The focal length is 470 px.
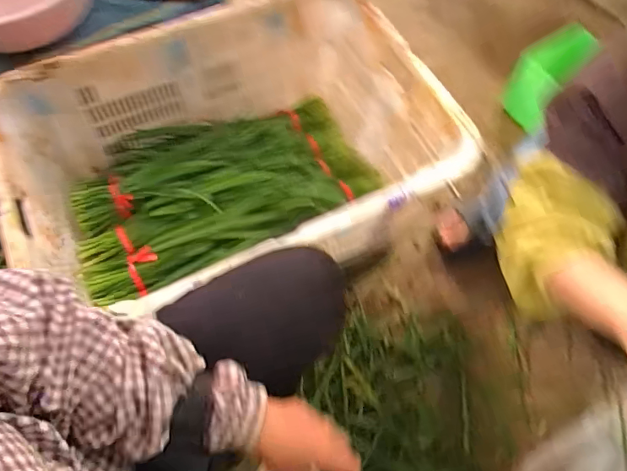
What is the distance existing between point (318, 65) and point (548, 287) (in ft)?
2.047

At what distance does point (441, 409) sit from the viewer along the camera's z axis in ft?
2.838

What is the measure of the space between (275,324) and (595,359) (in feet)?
2.424

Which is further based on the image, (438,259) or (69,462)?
(438,259)

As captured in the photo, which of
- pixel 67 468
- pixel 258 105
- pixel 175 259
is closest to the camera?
pixel 67 468

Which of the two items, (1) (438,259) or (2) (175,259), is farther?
(1) (438,259)

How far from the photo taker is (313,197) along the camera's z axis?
84.2 cm

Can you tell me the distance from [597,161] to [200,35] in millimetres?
631

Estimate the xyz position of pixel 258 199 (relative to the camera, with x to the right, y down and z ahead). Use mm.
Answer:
(-98, -64, 831)

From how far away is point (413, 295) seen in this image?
98.0 centimetres

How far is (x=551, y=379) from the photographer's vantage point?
3.086 ft

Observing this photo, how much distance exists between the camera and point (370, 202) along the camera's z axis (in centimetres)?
65.0

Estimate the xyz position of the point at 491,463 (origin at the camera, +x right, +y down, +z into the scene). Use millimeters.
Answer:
(316, 407, 862)

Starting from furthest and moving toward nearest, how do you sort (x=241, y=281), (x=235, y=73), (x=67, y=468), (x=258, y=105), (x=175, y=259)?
(x=258, y=105), (x=235, y=73), (x=175, y=259), (x=241, y=281), (x=67, y=468)

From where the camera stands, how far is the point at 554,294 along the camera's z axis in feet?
1.725

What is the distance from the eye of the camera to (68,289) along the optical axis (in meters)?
0.412

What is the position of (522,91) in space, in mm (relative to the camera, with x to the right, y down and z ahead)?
(454, -313, 1041)

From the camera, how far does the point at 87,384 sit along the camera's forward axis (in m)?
0.391

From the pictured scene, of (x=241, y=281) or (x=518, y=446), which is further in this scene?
(x=518, y=446)

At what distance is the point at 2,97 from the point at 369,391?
0.793 metres

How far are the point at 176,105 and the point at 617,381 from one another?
40.11 inches

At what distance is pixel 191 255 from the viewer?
802mm

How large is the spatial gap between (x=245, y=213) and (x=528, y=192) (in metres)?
0.450
